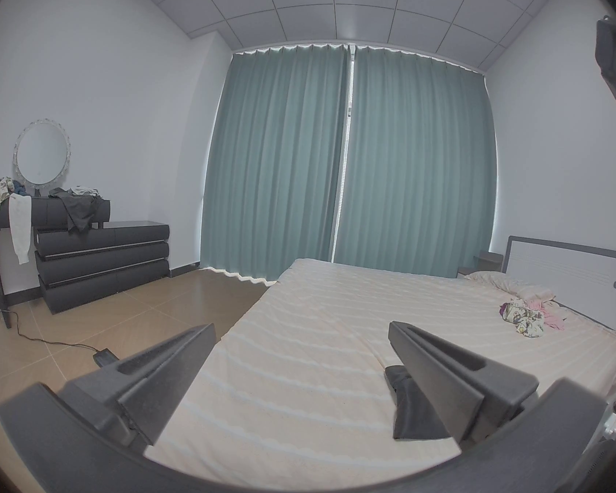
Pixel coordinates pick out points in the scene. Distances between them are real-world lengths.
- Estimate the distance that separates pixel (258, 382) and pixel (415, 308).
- ~75.9 centimeters.
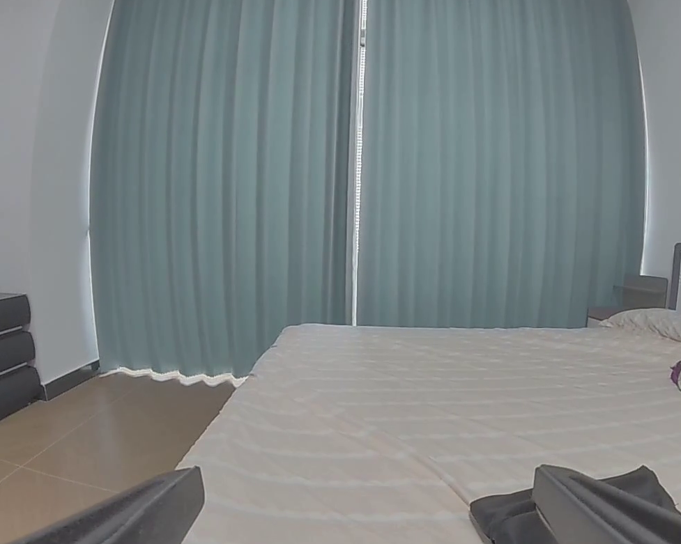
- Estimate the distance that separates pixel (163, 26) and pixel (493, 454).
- ~256.8 centimeters.
